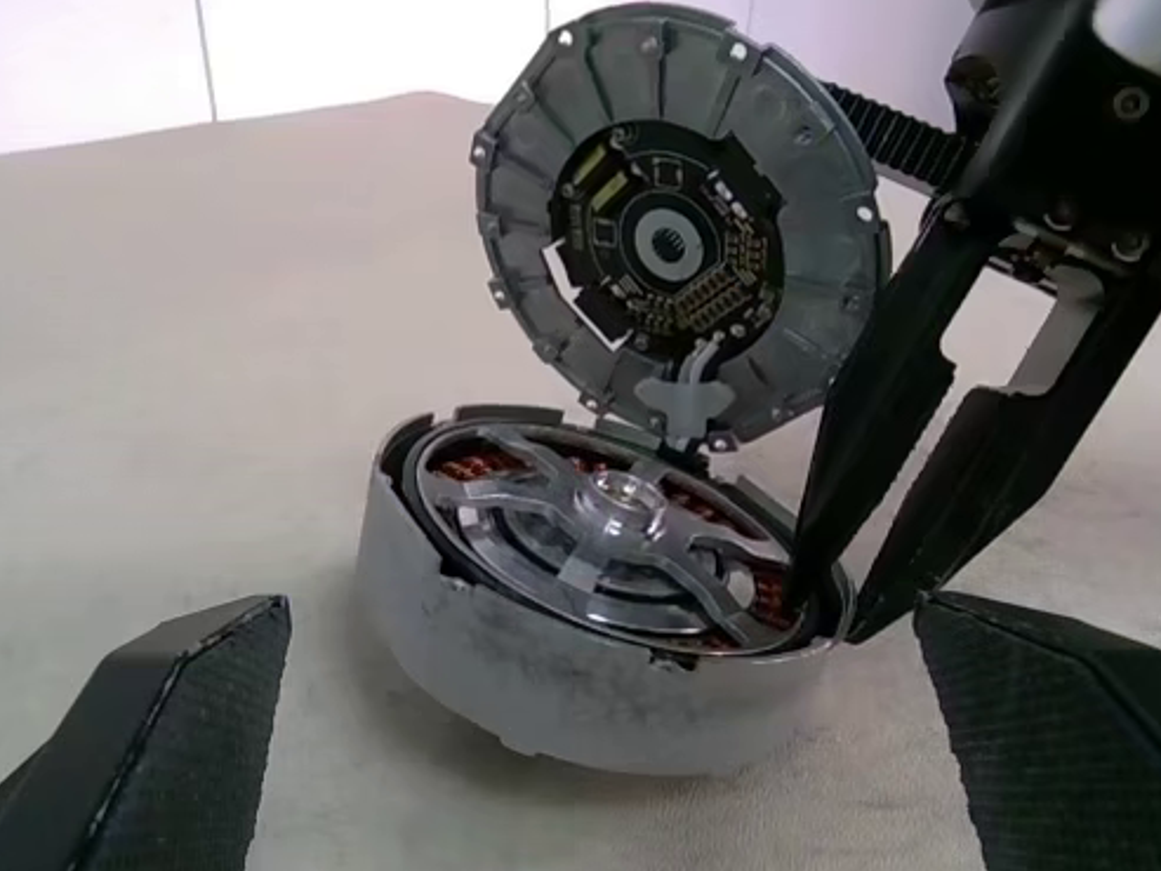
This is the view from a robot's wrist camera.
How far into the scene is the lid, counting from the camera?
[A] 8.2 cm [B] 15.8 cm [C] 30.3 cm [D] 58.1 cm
[B] 15.8 cm
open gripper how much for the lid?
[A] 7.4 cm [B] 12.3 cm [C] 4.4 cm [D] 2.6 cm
[A] 7.4 cm
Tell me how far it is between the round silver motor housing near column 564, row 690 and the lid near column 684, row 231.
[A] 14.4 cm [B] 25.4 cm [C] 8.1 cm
[C] 8.1 cm
